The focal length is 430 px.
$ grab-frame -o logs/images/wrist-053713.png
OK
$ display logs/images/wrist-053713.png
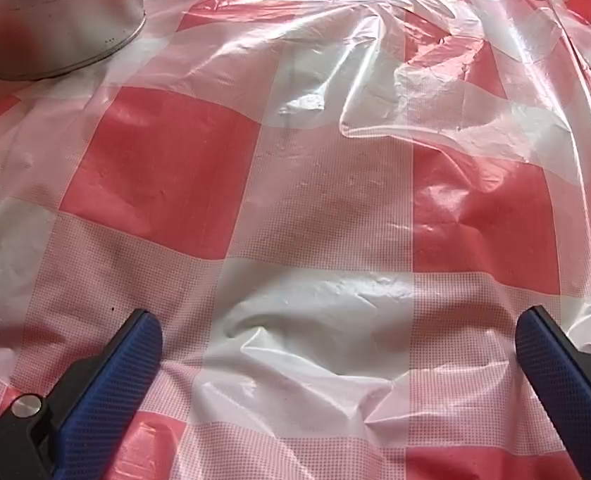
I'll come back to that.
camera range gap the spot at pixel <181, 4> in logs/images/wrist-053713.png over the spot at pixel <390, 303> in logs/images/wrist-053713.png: 0.08 m
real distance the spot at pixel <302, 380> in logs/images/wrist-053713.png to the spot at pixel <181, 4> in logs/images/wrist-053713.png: 0.20 m
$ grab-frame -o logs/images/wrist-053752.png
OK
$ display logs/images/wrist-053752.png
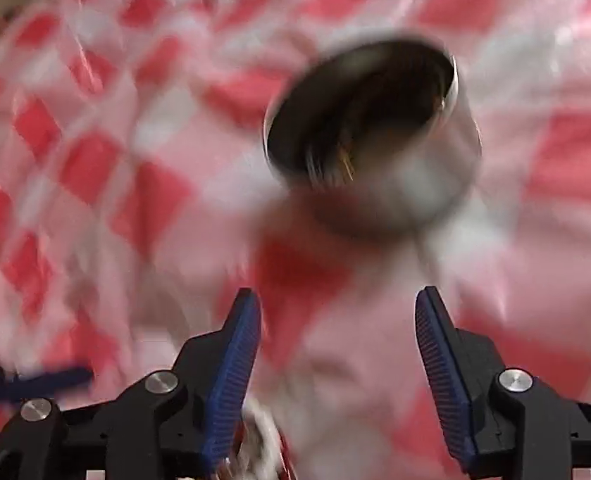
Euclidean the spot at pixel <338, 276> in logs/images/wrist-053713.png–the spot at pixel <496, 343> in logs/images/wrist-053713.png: 0.05 m
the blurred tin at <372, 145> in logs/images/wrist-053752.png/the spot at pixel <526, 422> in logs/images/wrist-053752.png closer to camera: the spot at pixel <526, 422> in logs/images/wrist-053752.png
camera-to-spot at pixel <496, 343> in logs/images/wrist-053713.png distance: 0.11 m
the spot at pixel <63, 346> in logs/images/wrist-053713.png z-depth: 0.11 m
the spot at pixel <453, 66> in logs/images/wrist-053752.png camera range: 0.17 m
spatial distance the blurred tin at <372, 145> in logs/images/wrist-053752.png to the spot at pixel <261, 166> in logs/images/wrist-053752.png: 0.07 m
